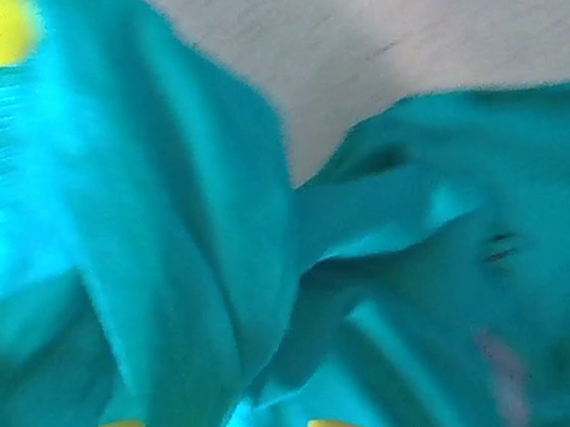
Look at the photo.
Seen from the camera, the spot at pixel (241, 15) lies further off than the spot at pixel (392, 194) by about 10.6 centimeters.
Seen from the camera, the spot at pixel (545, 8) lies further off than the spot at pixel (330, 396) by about 12.9 centimeters.
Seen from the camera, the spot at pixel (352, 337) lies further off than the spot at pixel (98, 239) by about 11.9 centimeters.
